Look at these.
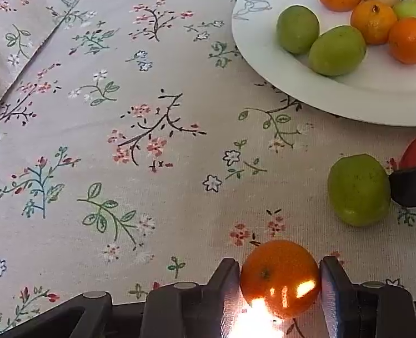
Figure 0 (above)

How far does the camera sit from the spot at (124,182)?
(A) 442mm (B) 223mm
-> (B) 223mm
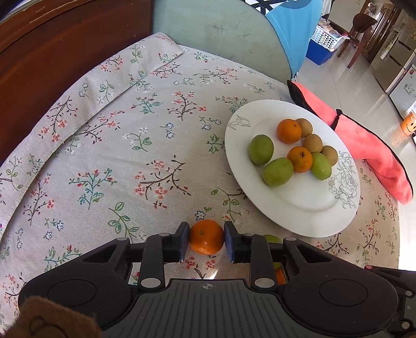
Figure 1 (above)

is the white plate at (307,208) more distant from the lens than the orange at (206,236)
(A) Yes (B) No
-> (A) Yes
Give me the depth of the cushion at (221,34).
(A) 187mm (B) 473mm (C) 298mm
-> (C) 298mm
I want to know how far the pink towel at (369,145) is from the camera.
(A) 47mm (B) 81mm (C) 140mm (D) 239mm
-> (D) 239mm
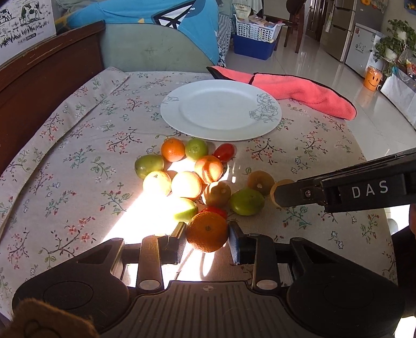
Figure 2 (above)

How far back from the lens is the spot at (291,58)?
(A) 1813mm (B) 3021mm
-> (A) 1813mm
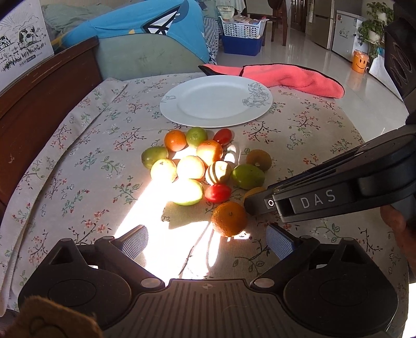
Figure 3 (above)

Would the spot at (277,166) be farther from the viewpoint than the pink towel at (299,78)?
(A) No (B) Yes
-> (A) No
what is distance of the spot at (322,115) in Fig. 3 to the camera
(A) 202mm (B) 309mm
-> (B) 309mm
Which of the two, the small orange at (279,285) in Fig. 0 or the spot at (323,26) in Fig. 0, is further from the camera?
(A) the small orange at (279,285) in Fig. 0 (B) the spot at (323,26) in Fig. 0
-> (B) the spot at (323,26) in Fig. 0
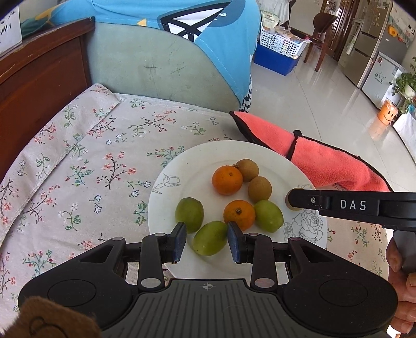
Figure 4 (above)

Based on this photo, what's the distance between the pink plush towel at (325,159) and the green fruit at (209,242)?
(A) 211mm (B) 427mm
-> (A) 211mm
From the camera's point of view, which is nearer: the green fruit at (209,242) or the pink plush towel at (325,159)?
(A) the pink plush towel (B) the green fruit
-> (B) the green fruit
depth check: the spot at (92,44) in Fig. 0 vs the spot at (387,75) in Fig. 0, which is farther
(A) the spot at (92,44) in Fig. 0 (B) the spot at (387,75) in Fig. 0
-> (A) the spot at (92,44) in Fig. 0
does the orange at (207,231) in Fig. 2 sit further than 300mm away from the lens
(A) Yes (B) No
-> (B) No
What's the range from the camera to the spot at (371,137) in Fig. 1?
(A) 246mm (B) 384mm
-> (A) 246mm
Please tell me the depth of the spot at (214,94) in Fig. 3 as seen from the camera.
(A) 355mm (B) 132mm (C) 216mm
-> (A) 355mm
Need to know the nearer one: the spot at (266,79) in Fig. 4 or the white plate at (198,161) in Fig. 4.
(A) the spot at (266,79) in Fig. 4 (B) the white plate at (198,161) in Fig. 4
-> (B) the white plate at (198,161) in Fig. 4
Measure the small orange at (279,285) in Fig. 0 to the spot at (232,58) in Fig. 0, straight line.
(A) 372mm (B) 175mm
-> (B) 175mm
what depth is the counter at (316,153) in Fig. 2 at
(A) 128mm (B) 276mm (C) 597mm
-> (B) 276mm
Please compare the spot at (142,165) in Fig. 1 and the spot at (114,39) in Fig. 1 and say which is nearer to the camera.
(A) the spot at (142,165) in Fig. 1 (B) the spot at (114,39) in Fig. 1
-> (A) the spot at (142,165) in Fig. 1
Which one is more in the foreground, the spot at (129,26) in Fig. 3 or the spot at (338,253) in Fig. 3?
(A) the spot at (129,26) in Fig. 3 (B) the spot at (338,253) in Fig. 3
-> (B) the spot at (338,253) in Fig. 3
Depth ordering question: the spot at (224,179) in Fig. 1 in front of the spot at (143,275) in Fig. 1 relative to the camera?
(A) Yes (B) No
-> (B) No
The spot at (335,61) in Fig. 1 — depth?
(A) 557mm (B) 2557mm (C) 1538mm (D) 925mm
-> (C) 1538mm
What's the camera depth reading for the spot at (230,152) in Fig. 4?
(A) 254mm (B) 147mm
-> (A) 254mm
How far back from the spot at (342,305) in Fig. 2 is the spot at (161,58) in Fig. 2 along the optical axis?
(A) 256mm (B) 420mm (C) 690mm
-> (B) 420mm
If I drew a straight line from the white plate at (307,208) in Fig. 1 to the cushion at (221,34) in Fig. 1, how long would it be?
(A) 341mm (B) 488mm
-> (A) 341mm
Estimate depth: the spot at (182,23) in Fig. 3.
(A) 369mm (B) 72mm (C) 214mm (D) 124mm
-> (A) 369mm
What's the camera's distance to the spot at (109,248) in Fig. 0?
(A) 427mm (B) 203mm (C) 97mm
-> (B) 203mm
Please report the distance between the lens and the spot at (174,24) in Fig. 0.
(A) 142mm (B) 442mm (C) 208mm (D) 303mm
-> (D) 303mm
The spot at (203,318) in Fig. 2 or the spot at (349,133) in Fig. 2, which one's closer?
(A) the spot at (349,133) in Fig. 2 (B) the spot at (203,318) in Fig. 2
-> (B) the spot at (203,318) in Fig. 2
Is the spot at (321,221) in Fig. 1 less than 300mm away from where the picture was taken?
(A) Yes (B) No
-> (A) Yes
